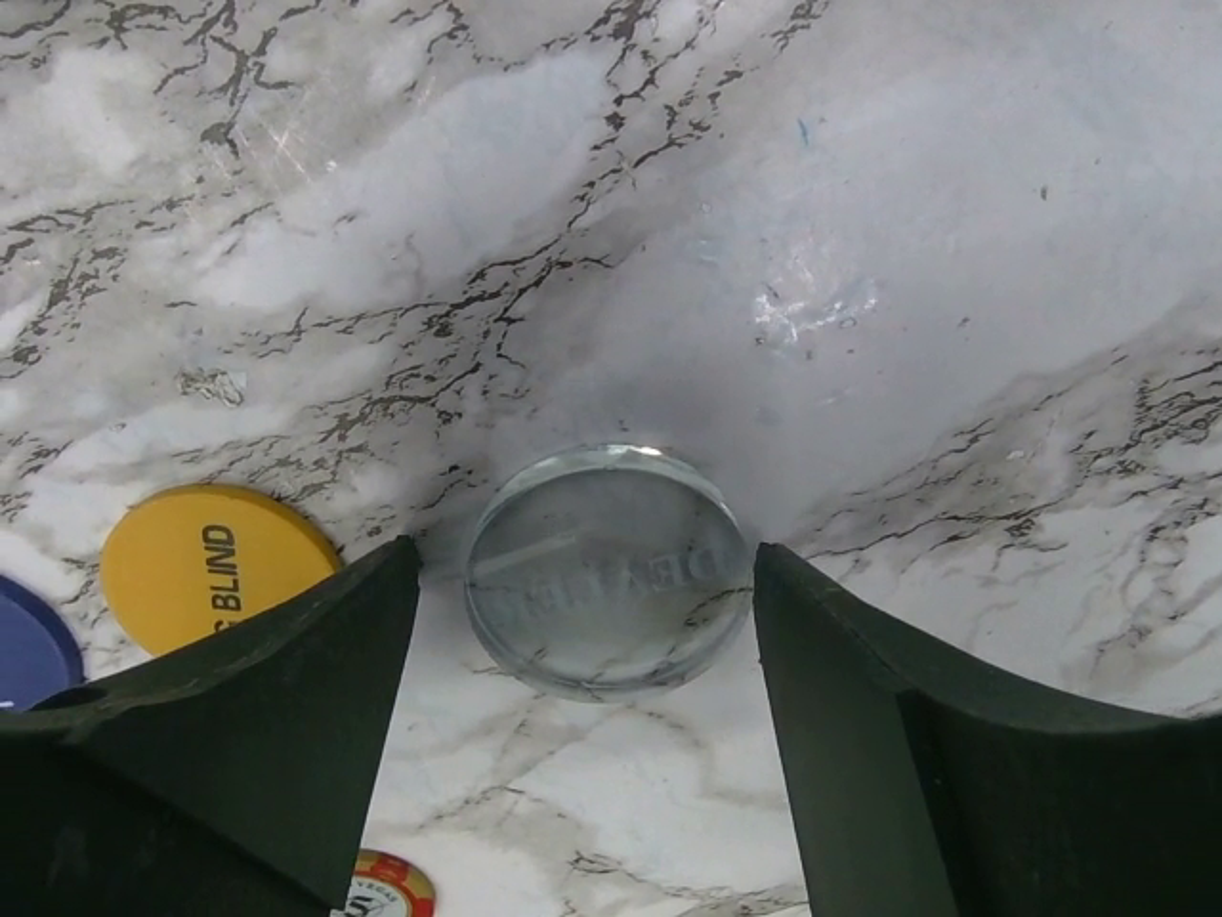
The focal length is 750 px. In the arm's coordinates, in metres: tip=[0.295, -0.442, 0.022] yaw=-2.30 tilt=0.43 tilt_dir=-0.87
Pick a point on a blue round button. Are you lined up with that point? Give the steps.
Blue round button: pixel (41, 654)
Spot straight below the gripper: (583, 551)
Error right in the image: about -0.114 m
Error up in the image: about -0.020 m
Image right, in the arm's axes = (cos(yaw), sin(yaw)) = (cos(-2.30), sin(-2.30)) = (-0.666, -0.746)
Image up, in the arm's axes = (-sin(yaw), cos(yaw)) = (0.746, -0.666)
Move = error right * image right + error up * image up = -0.114 * (-0.666, -0.746) + (-0.020) * (0.746, -0.666) = (0.061, 0.098) m
Target = tip + move = (0.295, -0.442) + (0.061, 0.098) = (0.356, -0.344) m
Distance to move = sqrt(0.061^2 + 0.098^2) = 0.115 m
Lined up (within 0.02 m)? 0.115 >= 0.02, so no
